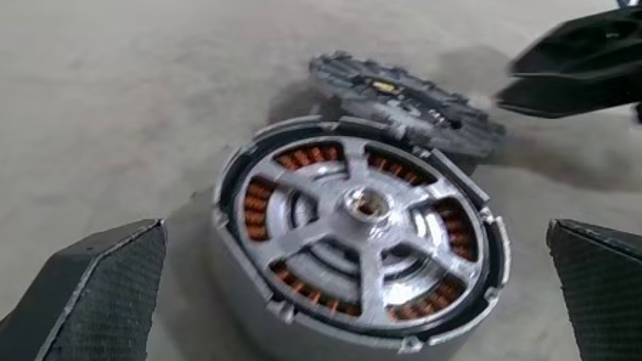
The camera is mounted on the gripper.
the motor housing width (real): 0.09 m
